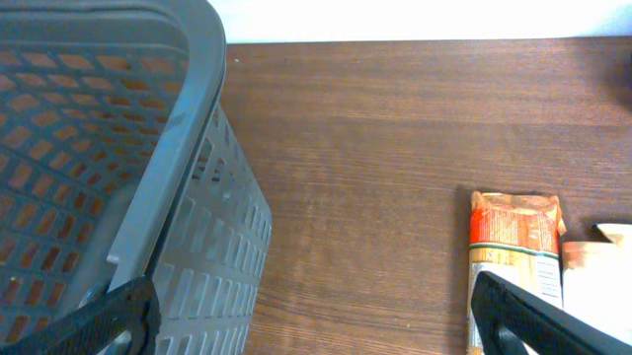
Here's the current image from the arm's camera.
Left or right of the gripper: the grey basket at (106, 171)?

From what I can see, left.

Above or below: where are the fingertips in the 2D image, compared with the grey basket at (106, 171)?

The fingertips appear below the grey basket at (106, 171) in the 2D image.

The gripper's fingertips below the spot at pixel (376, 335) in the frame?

No.

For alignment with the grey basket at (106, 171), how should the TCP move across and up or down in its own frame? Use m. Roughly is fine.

Move the gripper 0.28 m to the left and 0.10 m down.

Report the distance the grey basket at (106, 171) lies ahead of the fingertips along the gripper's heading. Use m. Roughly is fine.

0.31 m.

